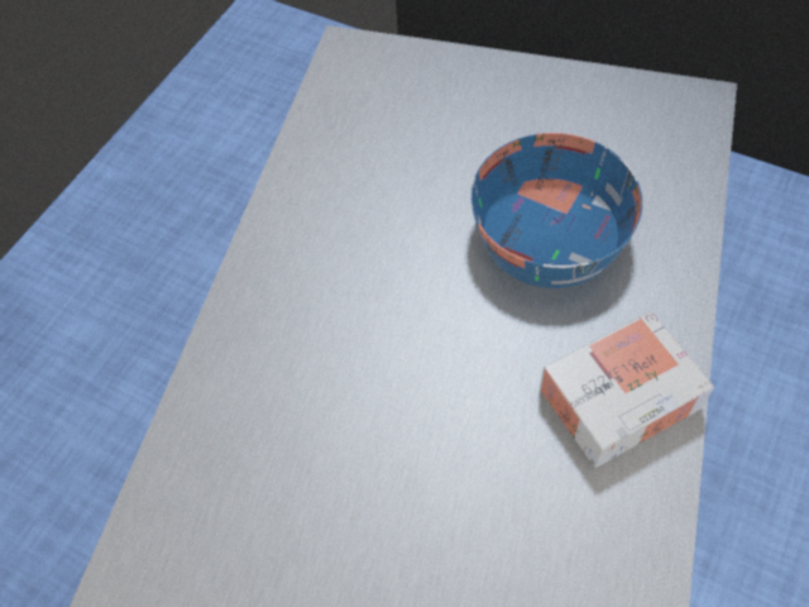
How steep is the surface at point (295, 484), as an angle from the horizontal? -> approx. 0 degrees
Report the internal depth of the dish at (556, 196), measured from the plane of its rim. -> approx. 3.8cm
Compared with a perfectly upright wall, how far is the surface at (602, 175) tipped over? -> approx. 15 degrees
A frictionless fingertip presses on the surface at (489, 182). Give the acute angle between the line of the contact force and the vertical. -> approx. 75 degrees
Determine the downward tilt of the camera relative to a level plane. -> approx. 58 degrees
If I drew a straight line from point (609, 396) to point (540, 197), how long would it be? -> approx. 17.8cm
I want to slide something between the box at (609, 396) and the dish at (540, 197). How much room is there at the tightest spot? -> approx. 4.4cm
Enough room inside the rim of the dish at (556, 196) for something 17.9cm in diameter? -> nope
